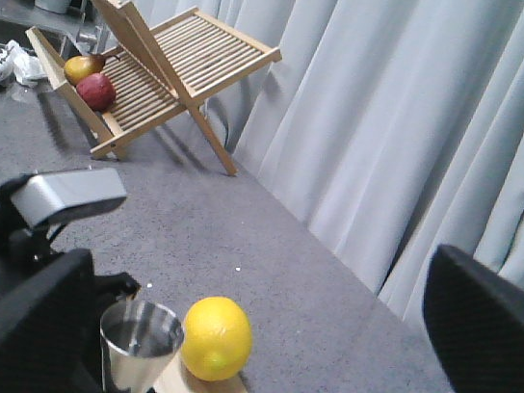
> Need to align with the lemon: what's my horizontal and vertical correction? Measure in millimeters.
Left 40 millimetres and down 219 millimetres
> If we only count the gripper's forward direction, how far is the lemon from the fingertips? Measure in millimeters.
213 millimetres
